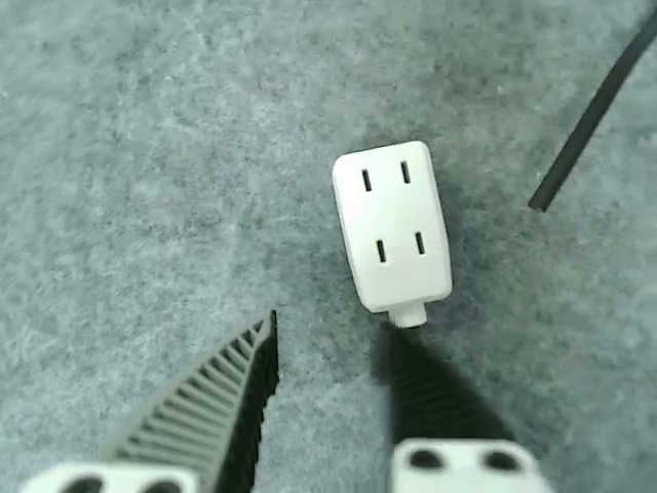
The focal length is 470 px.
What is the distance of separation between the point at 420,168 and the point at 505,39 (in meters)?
0.05

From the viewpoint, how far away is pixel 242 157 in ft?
0.47

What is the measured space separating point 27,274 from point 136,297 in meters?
0.03

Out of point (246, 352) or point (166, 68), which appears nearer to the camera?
point (246, 352)

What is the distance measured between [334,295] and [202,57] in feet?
0.27

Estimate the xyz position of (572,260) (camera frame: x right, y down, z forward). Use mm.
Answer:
(79, 6, 146)

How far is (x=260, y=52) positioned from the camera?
0.14 meters

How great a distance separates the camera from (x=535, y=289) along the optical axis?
14.6 centimetres

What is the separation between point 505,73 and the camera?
14.5cm

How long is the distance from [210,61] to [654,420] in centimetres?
17.8

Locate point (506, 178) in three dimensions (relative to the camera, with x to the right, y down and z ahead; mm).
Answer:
(58, -20, 145)

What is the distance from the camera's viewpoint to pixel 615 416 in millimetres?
147

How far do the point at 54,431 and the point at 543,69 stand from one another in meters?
0.19

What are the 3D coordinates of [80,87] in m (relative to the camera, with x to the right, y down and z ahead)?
(-0.072, -0.047, 0.142)

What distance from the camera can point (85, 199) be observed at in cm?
14.3

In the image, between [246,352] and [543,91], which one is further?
[543,91]

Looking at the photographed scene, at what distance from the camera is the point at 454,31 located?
14.4cm

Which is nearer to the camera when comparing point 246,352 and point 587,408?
point 246,352

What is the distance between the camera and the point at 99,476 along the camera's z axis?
0.230 feet

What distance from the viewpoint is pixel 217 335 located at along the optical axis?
143 mm

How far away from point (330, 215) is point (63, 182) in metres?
0.08
